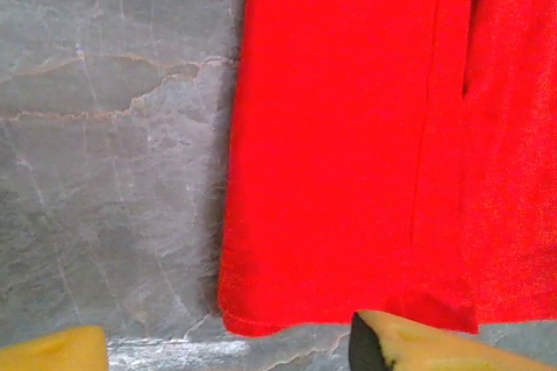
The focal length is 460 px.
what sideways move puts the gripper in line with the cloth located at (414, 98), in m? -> 0.076 m right
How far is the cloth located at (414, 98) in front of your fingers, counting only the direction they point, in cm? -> 11.3 cm
